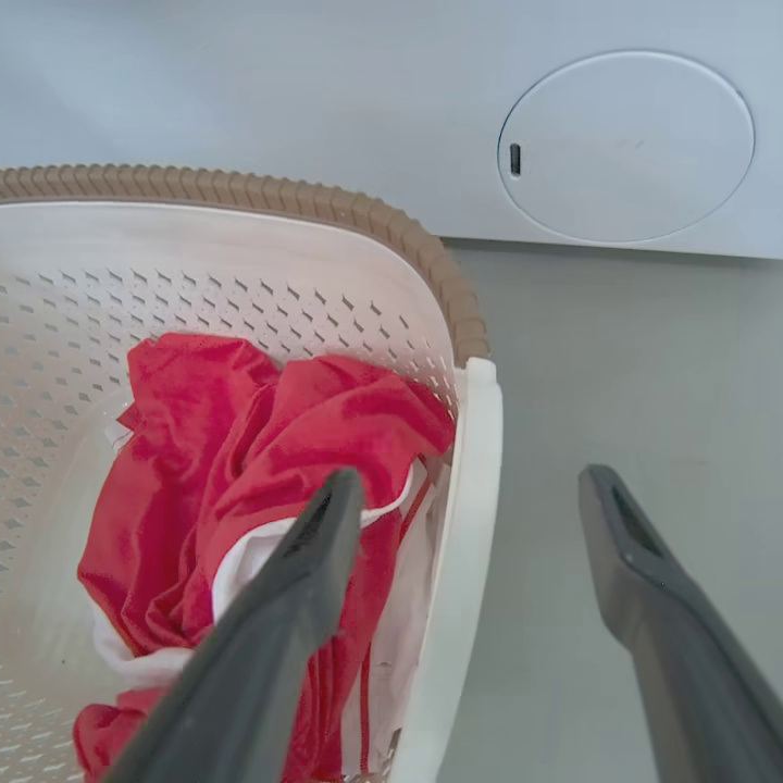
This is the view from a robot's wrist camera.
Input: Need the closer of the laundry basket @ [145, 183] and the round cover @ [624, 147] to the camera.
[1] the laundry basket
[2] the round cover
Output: 1
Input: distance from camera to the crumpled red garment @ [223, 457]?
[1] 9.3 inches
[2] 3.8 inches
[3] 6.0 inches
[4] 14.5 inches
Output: 1
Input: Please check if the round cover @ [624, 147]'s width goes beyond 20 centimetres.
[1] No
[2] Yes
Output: 1
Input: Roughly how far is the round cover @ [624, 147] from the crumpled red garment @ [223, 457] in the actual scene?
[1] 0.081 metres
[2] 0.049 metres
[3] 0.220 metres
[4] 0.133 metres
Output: 3
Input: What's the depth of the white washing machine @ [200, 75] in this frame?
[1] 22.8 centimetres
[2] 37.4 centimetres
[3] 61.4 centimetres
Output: 1
